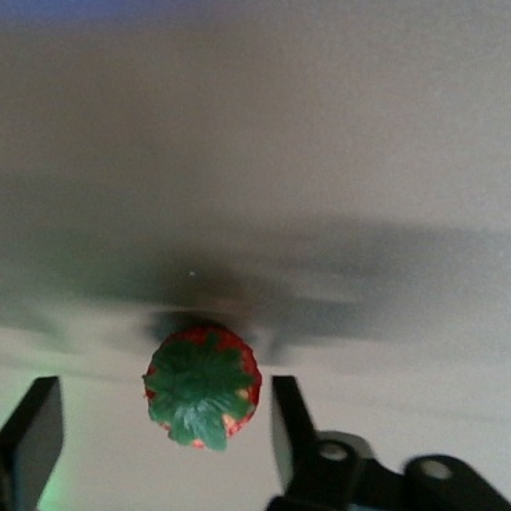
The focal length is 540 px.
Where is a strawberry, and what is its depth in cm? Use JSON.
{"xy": [202, 382], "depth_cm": 13.5}
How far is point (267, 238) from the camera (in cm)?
11.7
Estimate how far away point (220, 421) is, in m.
0.137
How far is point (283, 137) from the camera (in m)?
0.093
